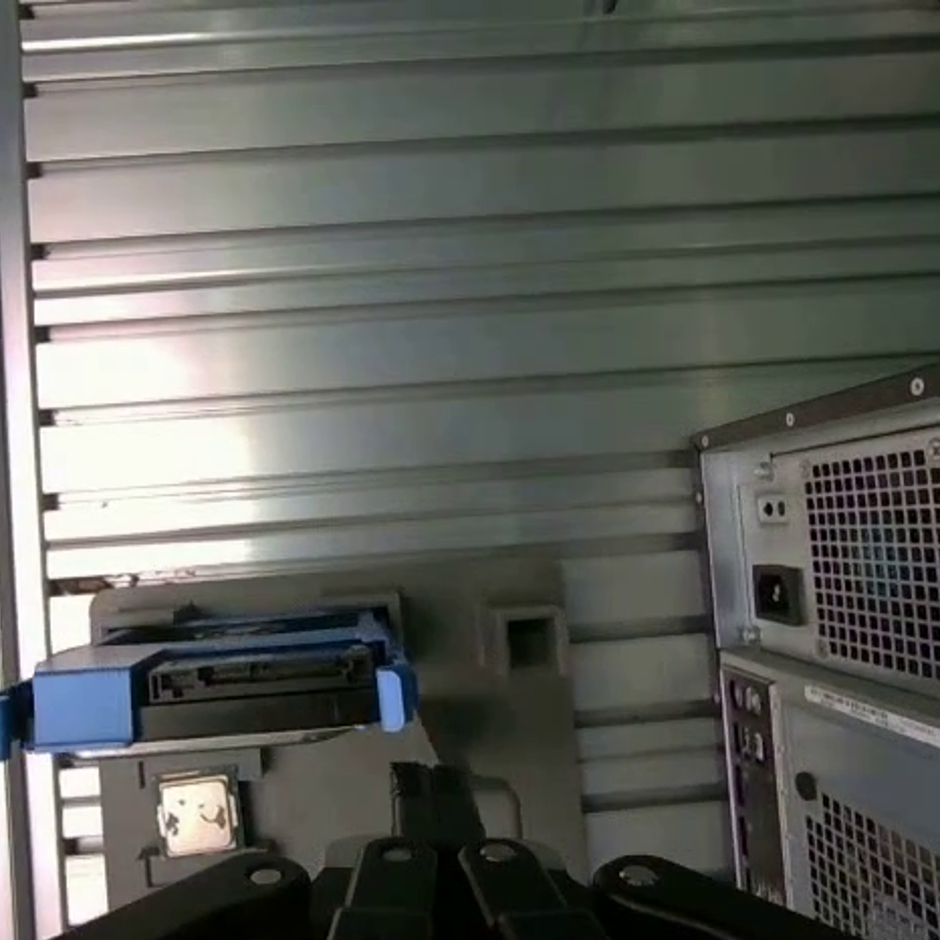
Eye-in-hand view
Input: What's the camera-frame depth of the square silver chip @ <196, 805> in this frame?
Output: The depth is 34.8 cm.
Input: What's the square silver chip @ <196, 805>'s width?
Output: Something like 3.5 cm.
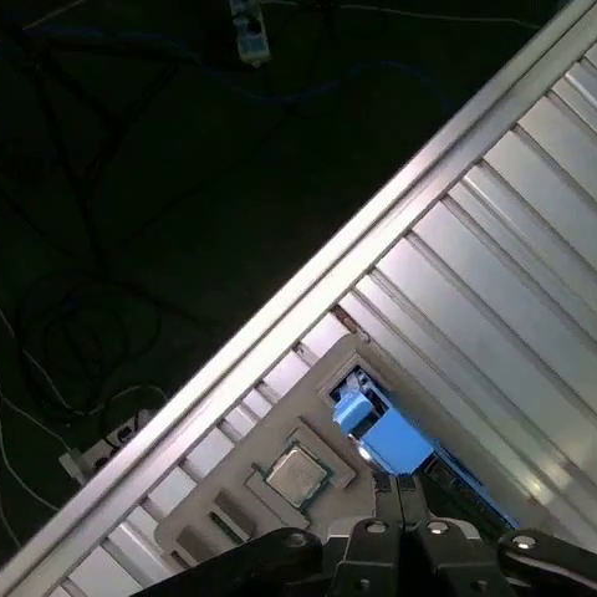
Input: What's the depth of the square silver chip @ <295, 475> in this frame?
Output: The depth is 34.6 cm.
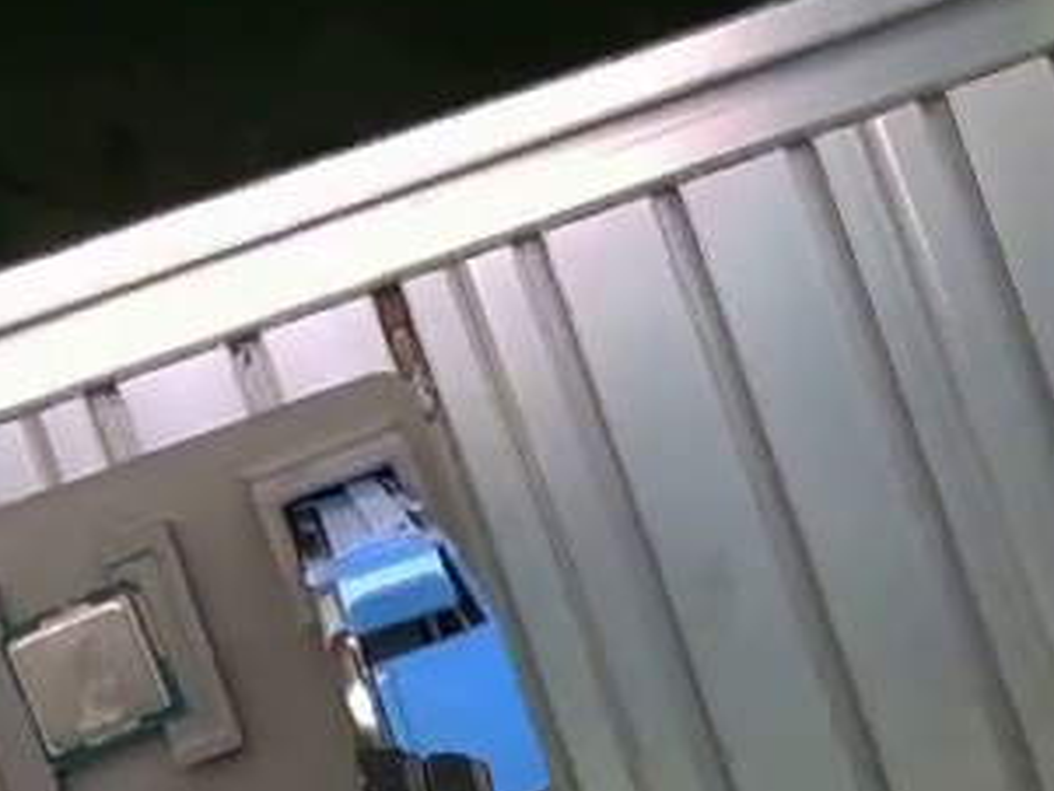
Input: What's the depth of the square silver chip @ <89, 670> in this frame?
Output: The depth is 34.3 cm.
